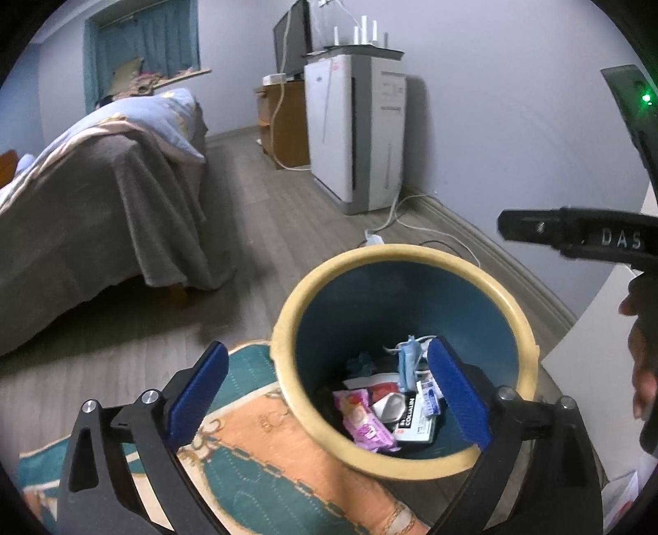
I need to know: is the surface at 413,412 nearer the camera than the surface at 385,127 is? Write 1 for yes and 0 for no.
1
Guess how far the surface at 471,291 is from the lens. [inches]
That's 10.8 inches.
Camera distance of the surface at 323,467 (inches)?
5.9 inches.
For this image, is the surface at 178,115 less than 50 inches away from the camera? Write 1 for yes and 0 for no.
1
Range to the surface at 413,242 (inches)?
Its depth is about 29.9 inches.
